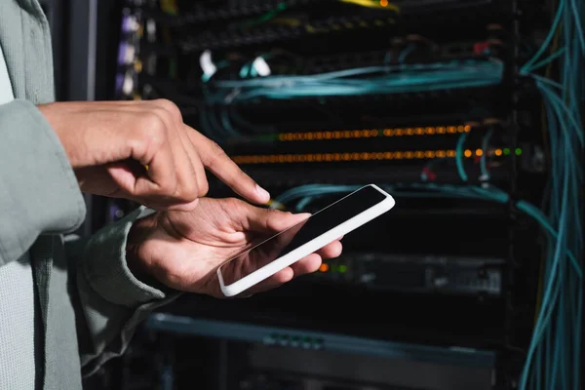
**The smartphone length? Roughly is fine.**
13 cm

